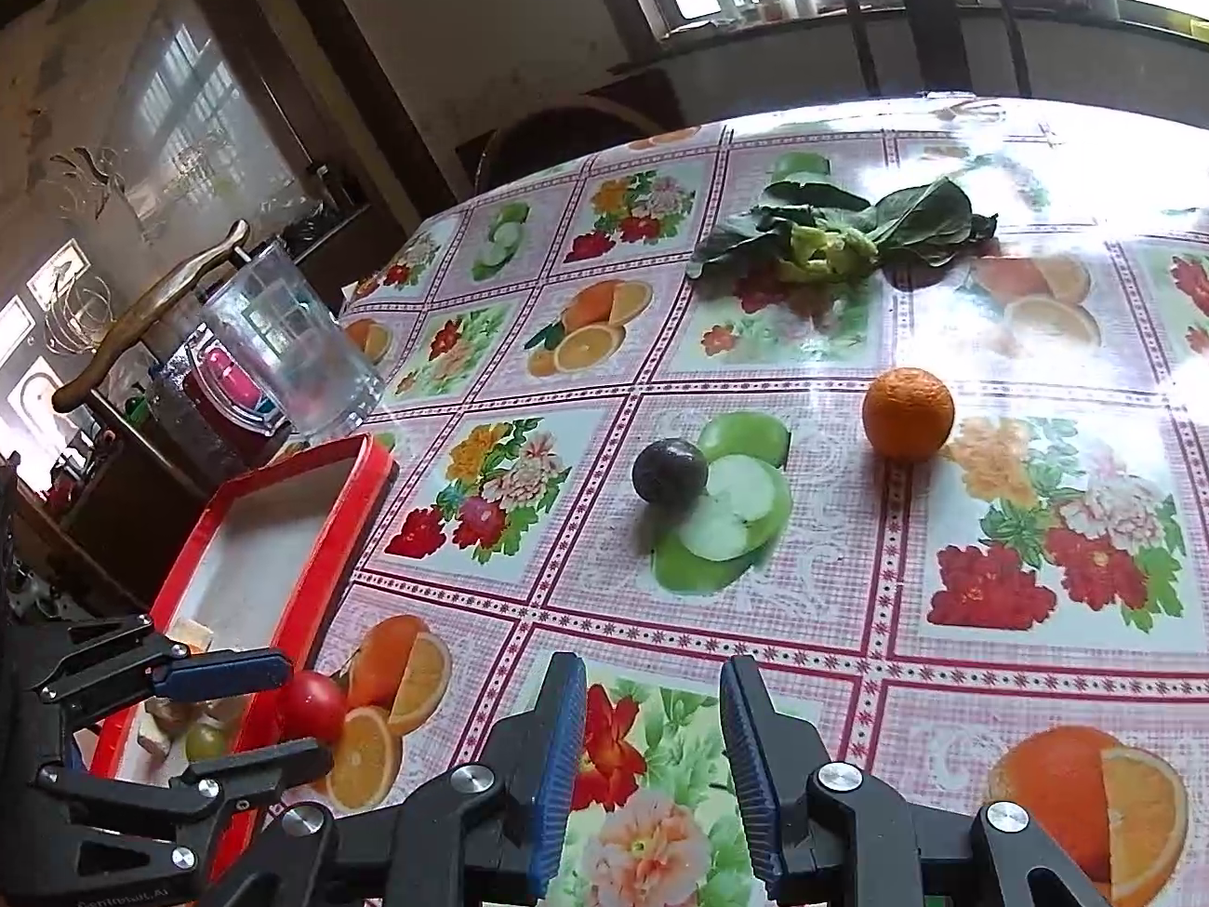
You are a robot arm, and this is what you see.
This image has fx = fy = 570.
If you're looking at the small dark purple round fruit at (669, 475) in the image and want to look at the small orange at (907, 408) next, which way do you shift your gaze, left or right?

right

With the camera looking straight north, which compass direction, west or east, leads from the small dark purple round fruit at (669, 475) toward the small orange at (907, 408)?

east

